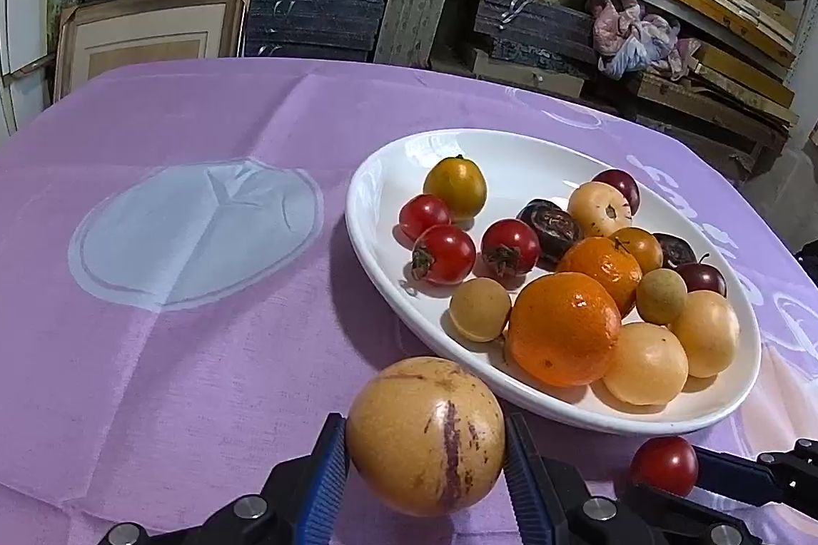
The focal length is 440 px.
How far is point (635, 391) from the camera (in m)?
0.174
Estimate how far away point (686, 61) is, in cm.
102.6
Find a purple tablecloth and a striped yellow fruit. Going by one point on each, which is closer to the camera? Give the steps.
Purple tablecloth: at (140, 399), depth ≈ 15.3 cm
Striped yellow fruit: at (425, 436), depth ≈ 10.3 cm
Comparison: 10.3 < 15.3
Answer: striped yellow fruit
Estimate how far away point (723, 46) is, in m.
1.046
